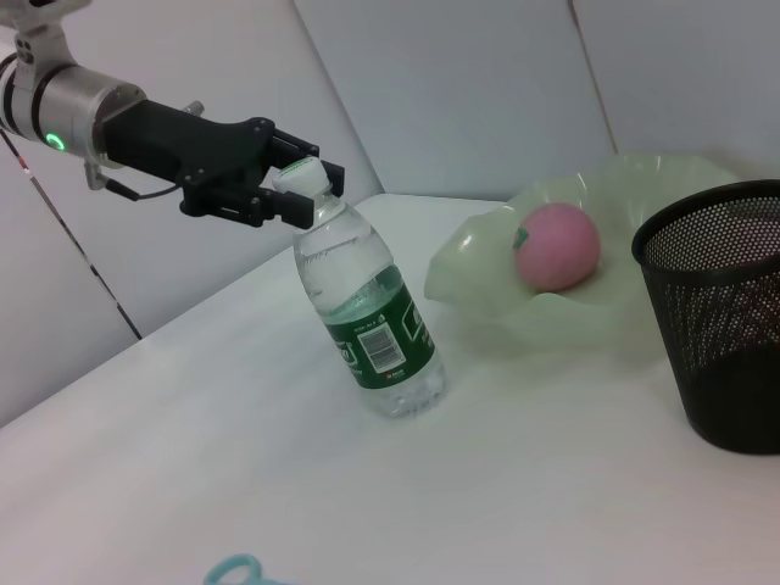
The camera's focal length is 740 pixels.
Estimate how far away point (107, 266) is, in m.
0.865
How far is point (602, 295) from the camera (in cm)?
52.2
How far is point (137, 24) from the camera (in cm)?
82.0
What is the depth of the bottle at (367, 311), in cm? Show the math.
Physical size: about 17.9 cm
Edge pixels: (294, 164), (417, 411)
Apparent size = sqrt((417 - 294)^2 + (411 - 164)^2) = 276 px
Distance from the camera = focal length * physical size / apparent size = 740 * 17.9 / 276 = 48.0 cm
